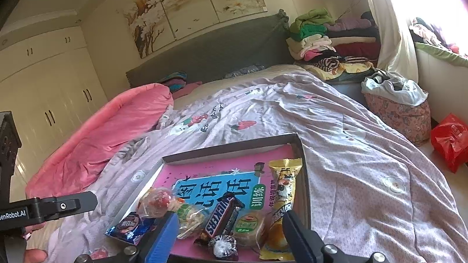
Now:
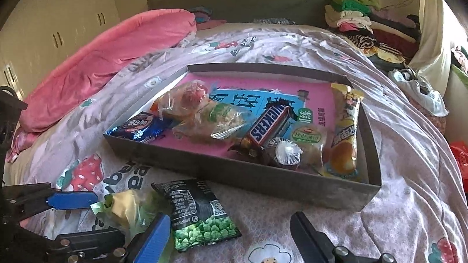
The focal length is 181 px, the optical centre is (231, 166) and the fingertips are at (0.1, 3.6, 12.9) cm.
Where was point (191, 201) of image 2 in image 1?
out of view
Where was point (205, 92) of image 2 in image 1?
[171, 195]
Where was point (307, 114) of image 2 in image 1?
[260, 191]
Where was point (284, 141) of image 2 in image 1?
[224, 236]
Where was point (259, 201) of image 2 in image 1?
out of view
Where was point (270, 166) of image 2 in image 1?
[215, 259]
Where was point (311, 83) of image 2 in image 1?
[267, 151]
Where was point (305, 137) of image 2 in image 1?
[245, 226]
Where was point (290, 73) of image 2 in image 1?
[247, 147]
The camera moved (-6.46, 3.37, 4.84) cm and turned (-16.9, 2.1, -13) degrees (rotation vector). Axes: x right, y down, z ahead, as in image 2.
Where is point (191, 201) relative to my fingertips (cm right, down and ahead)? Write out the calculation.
In image 1: out of view, so can't triangulate
Depth ≈ 12.5 cm
Right of the camera ≈ -2.9 cm
Down from the camera ≈ 2.5 cm
From the fingertips = (right, down, depth) - fingertips = (-2.9, 2.5, 12.5) - (0.1, 3.6, 12.9) = (-3.0, -1.1, -0.4) cm
Between the fingers? maybe
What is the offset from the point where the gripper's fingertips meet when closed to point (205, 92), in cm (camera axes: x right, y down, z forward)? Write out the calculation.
In image 1: (171, 195)
Lens distortion: too large to triangulate
Depth ≈ 18.9 cm
Right of the camera ≈ -2.9 cm
Down from the camera ≈ -8.3 cm
From the fingertips = (right, down, depth) - fingertips = (-2.9, -8.3, 18.9) - (0.1, 3.6, 12.9) = (-3.0, -11.9, 6.0) cm
Between the fingers? no
